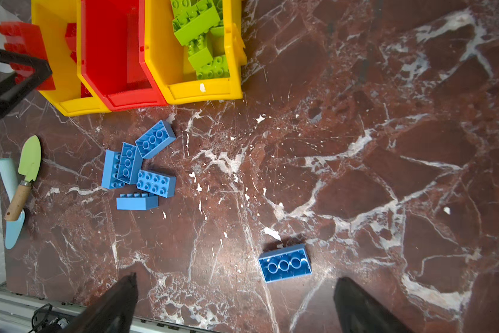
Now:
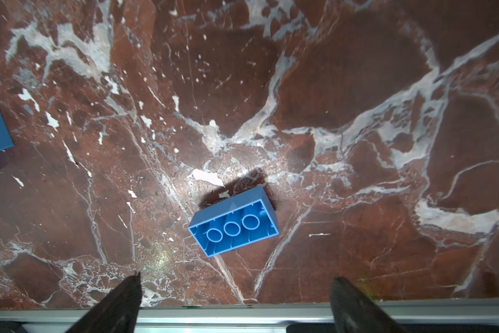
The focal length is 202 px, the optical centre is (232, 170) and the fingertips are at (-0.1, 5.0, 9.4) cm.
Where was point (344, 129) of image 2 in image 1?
[351, 220]
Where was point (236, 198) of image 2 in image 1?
[287, 248]
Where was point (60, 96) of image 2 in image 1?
[208, 178]
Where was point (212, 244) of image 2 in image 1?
[269, 274]
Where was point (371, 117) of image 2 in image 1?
[365, 217]
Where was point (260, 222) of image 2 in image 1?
[301, 264]
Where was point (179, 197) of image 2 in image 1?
[253, 242]
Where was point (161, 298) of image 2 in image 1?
[217, 322]
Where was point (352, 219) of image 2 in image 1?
[360, 280]
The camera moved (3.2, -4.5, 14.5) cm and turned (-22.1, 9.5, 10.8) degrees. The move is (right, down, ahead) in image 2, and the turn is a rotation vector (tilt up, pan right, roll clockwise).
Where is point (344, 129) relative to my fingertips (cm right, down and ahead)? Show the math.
Match in image 1: (351, 220)
Lens distortion: small
Corrected for the turn = (351, 220) rotated by (22.1, -9.5, -10.8) degrees = (309, 122)
Shift in x = 309 − 344 = -35 px
Pixels from centre = 309 − 232 = 77 px
Depth = (focal length × move right − pixels from centre × move ahead) / shift = (202 × 3.2 − 77 × 14.5) / (-35) = (646.4 − 1116.5) / (-35) = -470.1 / (-35) = 13.4 cm
Right of the camera = (x − centre x) × depth / focal length = (344 − 232) × 13.4 / 202 = 7.4 cm
Down from the camera = (y − centre y) × depth / focal length = (129 − 170) × 13.4 / 202 = -2.7 cm
Offset = (right, down, depth) − fingertips = (7.4, -2.7, 13.4) − (-0.1, 5.0, 9.4) = (7.5, -7.7, 4.0) cm
Between the fingers? no
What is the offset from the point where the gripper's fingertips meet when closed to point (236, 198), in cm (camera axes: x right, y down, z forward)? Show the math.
Match in image 1: (287, 248)
Lens distortion: small, but non-square pixels can throw off triangulation
Depth by eye ≈ 15.8 cm
Right of the camera ≈ 0.3 cm
Down from the camera ≈ 2.0 cm
Offset = (right, down, depth) − fingertips = (0.3, 2.0, 15.8) − (-0.1, 5.0, 9.4) = (0.4, -3.0, 6.4) cm
Between the fingers? no
